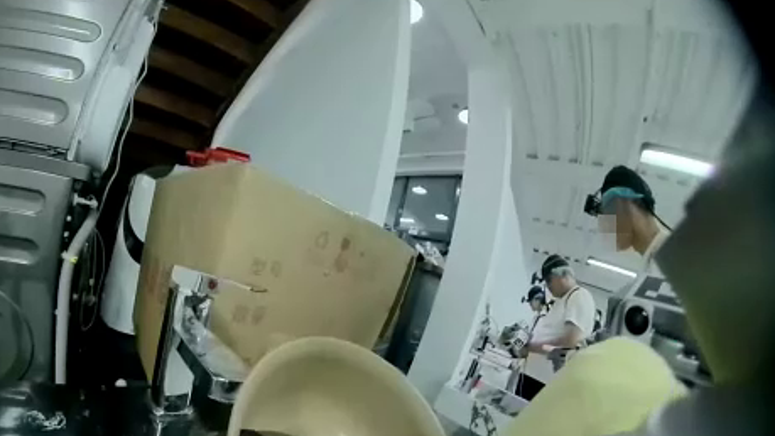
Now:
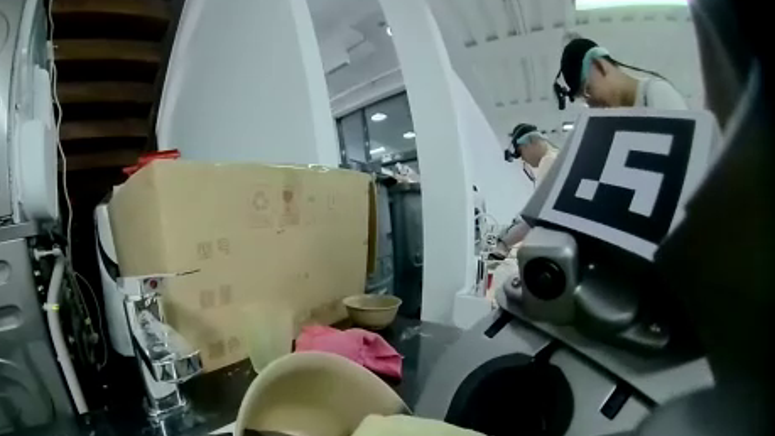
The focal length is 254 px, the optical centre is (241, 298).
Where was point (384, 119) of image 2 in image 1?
[424, 194]
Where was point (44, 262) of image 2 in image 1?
[79, 210]
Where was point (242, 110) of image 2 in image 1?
[311, 141]
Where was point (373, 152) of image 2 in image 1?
[403, 221]
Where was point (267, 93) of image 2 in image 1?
[342, 135]
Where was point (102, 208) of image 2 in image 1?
[144, 179]
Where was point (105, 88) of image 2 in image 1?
[189, 67]
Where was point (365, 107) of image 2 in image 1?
[411, 177]
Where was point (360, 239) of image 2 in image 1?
[386, 304]
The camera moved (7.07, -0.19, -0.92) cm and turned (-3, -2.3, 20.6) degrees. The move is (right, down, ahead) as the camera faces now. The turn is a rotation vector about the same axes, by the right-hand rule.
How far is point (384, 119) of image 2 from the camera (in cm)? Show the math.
Match in image 1: (424, 194)
Lens distortion: too large to triangulate
Depth: about 343.5 cm
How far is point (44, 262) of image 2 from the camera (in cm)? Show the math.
Match in image 1: (79, 210)
Lens distortion: too large to triangulate
Depth: about 49.5 cm
